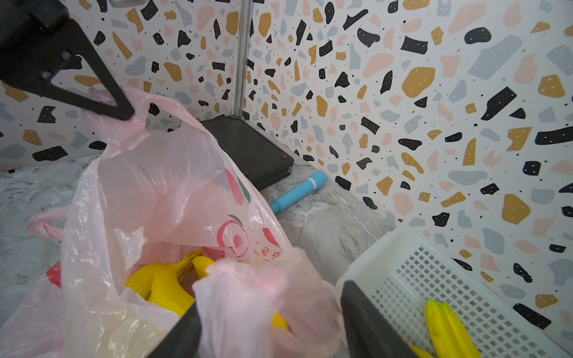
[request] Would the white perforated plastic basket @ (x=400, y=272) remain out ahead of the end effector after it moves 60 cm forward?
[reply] no
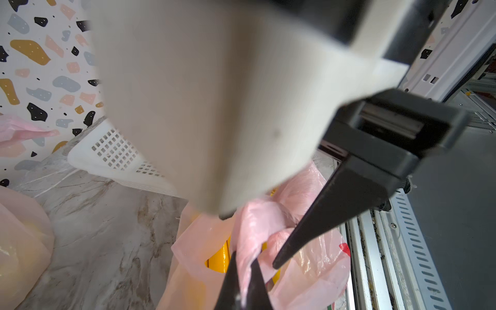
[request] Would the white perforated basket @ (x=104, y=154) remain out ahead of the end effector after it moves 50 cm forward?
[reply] no
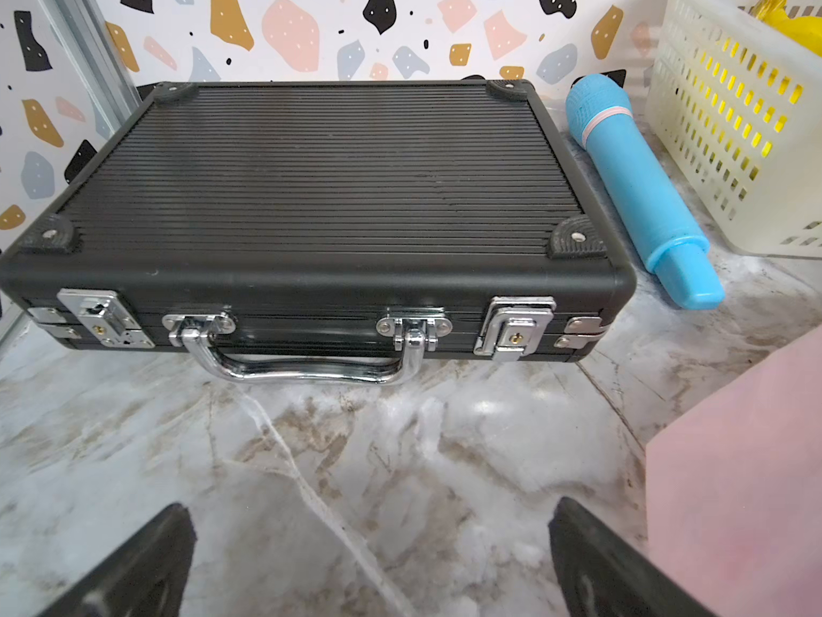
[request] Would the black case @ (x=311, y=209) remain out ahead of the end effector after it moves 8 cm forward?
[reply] yes
